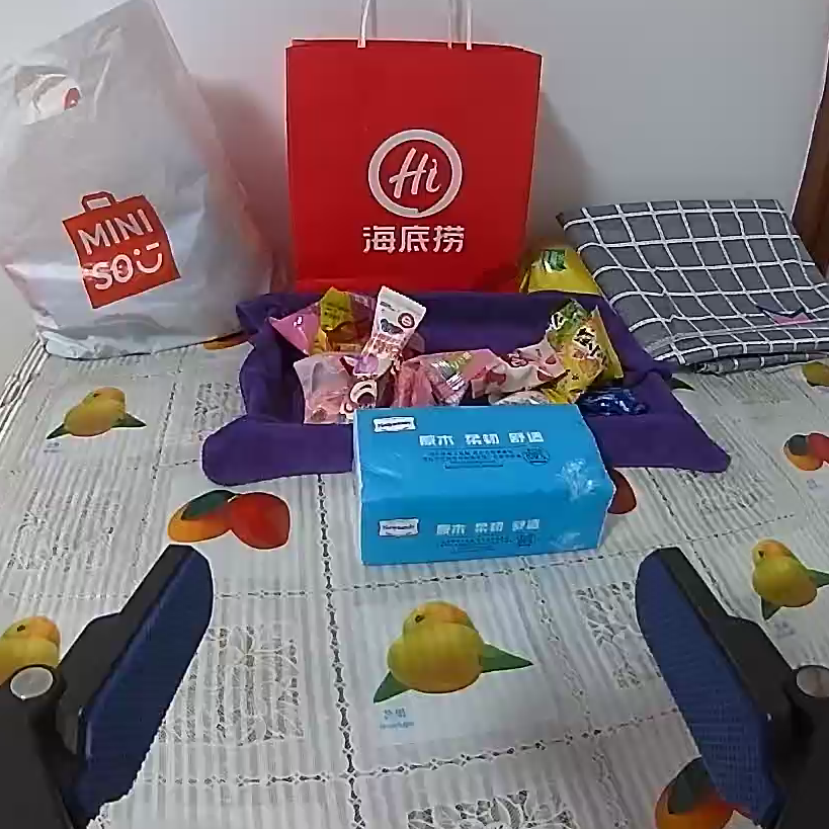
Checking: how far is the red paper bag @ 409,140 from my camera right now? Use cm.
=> 51.5 centimetres.
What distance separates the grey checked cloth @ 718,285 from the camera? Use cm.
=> 64.6 centimetres.
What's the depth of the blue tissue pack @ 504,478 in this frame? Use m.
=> 0.358 metres.
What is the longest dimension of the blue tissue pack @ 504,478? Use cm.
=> 14.8 centimetres.
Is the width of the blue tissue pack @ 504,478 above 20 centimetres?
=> Nope.
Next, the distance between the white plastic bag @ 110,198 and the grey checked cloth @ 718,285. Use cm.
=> 62.6 centimetres.
